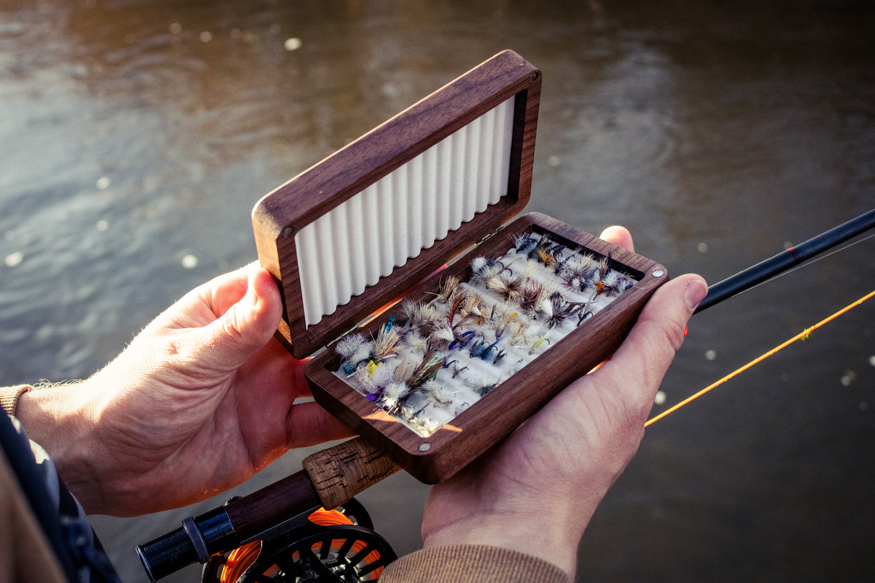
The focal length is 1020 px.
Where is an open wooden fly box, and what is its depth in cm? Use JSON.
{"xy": [463, 306], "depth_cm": 43.7}
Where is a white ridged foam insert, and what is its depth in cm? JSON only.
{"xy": [403, 213], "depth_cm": 43.3}
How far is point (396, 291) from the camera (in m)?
0.445
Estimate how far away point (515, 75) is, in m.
0.426
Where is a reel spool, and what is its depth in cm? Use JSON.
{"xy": [308, 553], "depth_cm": 38.7}
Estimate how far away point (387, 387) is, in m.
0.404
